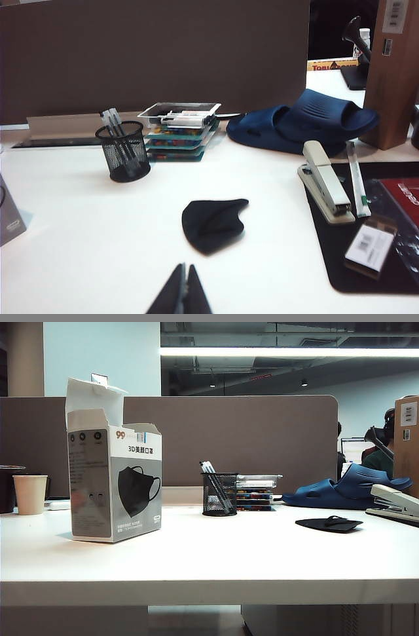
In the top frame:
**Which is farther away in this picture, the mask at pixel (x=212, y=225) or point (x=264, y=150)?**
Point (x=264, y=150).

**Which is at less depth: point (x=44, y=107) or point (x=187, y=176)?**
Point (x=187, y=176).

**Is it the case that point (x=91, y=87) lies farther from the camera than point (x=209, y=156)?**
yes

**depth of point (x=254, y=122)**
Close to 66.6 cm.

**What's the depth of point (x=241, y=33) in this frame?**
Point (x=241, y=33) sits about 71.4 cm away.

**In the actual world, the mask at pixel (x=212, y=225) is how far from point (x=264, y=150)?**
It's about 26.3 cm.

